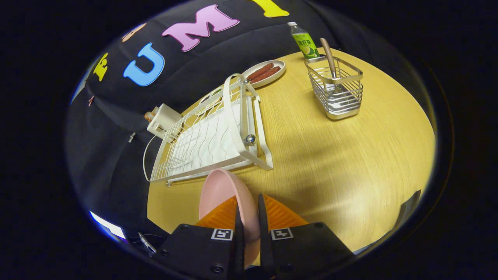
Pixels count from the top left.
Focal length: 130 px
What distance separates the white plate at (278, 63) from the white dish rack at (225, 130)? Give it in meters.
0.368m

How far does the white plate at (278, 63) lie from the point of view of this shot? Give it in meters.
0.391m

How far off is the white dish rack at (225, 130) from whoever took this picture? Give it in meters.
0.350m

